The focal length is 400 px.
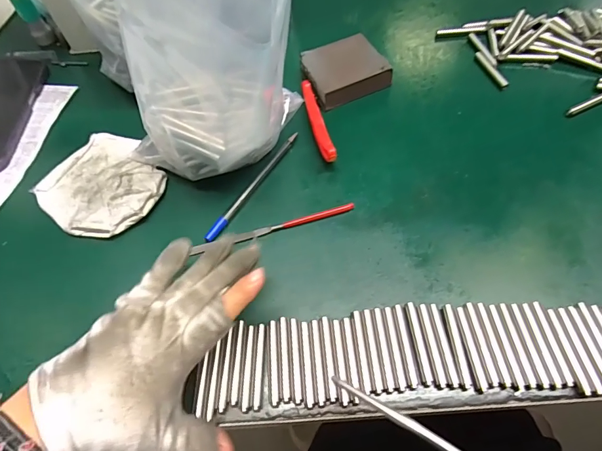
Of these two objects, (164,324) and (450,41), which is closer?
(164,324)

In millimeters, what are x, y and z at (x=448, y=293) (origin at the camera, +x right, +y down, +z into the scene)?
(114, 52, 308)

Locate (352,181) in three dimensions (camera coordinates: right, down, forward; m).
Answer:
(0.048, -0.041, 0.371)

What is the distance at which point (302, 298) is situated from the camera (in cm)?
31.1

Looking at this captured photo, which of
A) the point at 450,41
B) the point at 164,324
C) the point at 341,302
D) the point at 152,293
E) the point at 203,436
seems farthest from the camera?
the point at 450,41

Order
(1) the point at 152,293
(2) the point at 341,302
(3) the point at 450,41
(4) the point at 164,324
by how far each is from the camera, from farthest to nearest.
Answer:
(3) the point at 450,41, (2) the point at 341,302, (1) the point at 152,293, (4) the point at 164,324

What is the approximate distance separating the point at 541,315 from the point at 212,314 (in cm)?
23.3

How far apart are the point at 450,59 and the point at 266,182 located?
261mm

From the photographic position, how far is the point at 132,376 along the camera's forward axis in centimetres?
22.8

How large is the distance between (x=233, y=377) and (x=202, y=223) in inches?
6.01

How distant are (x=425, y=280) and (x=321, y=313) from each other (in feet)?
0.288

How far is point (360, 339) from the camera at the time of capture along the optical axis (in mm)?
289

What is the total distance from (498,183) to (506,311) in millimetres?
122

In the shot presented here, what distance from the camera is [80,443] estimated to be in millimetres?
211

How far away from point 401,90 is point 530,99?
12.8cm

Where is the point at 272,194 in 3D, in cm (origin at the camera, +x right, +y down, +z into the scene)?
(-2.7, -2.9, 37.4)

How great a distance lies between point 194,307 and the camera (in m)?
0.256

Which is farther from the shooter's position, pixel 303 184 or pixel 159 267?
pixel 303 184

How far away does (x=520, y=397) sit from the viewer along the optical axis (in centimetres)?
26.5

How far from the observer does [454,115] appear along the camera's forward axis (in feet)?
1.338

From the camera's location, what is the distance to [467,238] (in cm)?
33.3

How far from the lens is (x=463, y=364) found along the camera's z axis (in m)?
0.275
